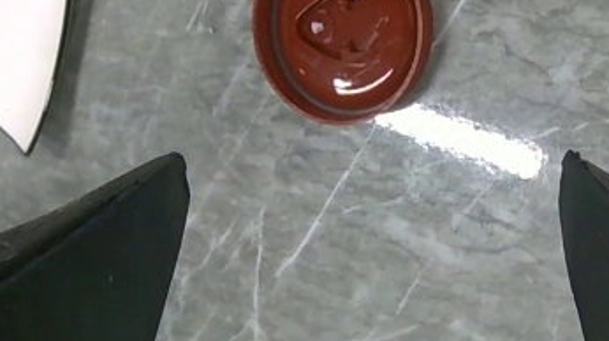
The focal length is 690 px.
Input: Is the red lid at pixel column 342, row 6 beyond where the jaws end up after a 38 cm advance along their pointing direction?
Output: Nope.
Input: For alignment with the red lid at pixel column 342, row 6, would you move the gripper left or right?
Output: Left.
